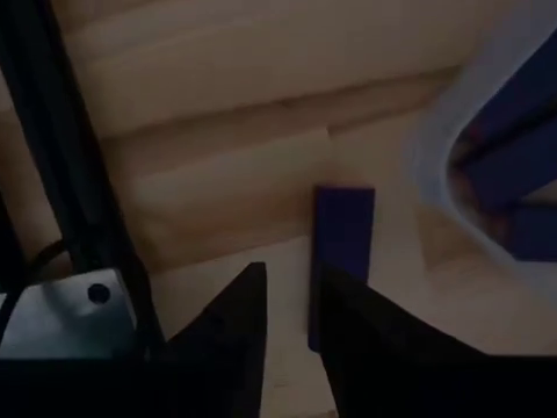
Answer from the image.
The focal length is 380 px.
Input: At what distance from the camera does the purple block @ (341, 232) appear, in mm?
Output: 162 millimeters
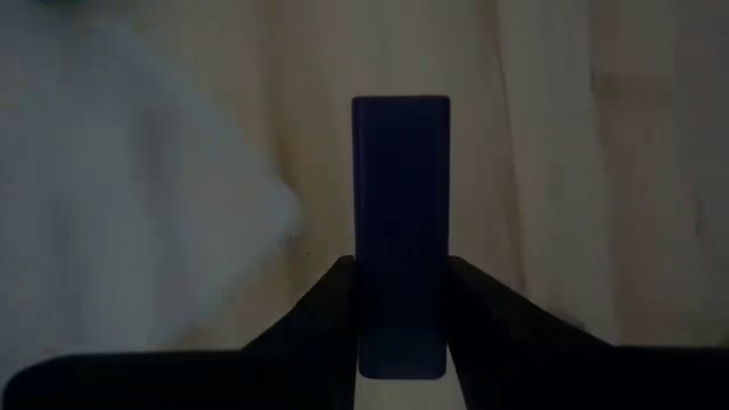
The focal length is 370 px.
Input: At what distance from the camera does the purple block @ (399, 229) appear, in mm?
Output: 91 millimeters
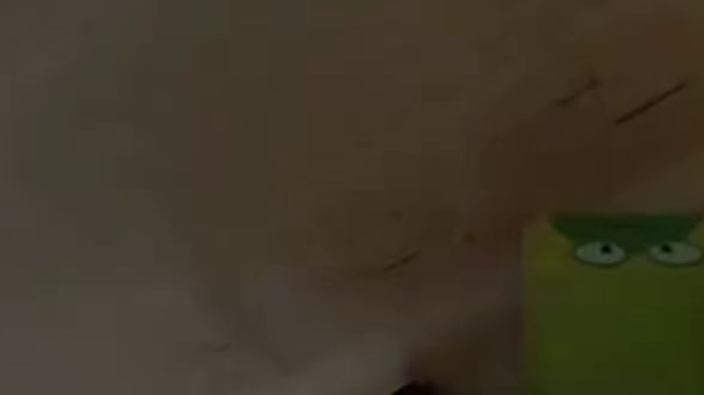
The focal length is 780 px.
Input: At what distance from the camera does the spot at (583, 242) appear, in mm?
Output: 83 millimeters
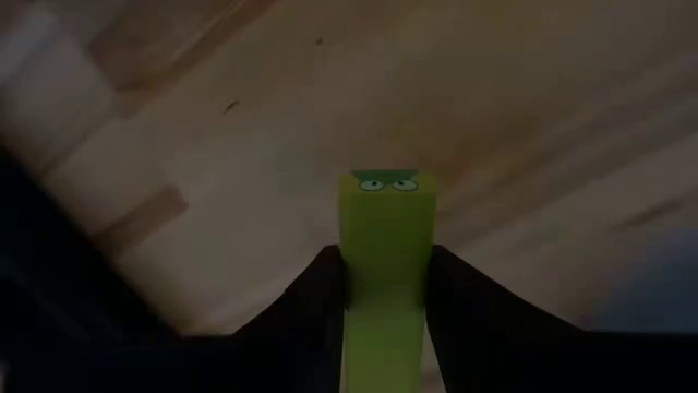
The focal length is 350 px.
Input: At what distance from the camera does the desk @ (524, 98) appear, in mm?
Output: 119 millimeters
